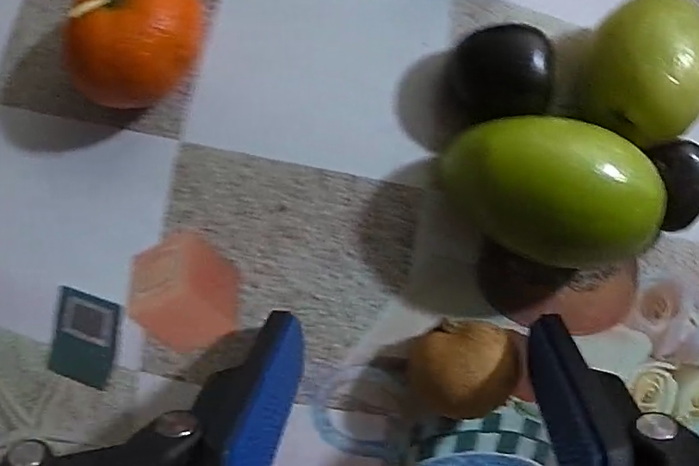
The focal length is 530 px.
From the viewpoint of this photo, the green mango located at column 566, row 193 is 0.115 meters away.
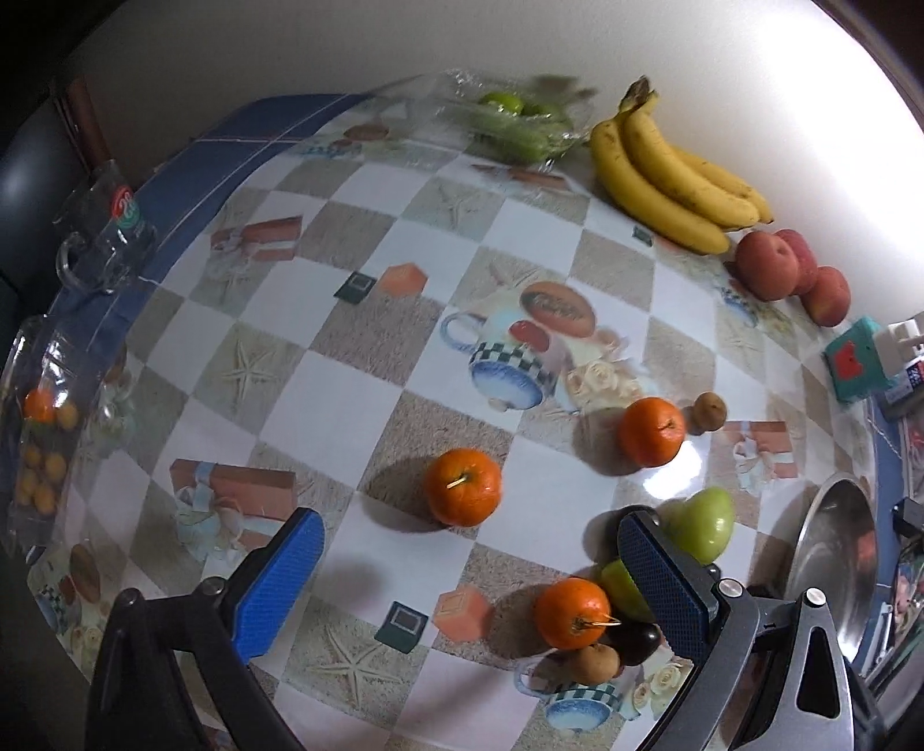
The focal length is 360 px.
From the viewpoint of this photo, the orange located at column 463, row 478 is 0.152 meters away.
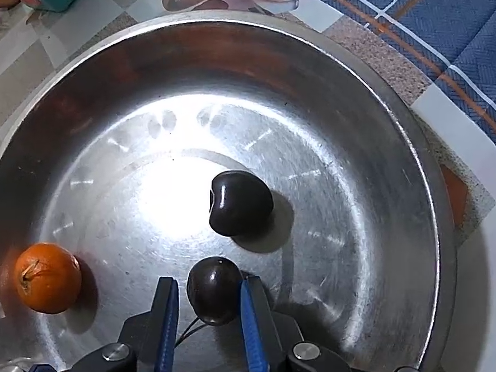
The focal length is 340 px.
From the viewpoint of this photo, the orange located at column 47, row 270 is 0.149 meters away.
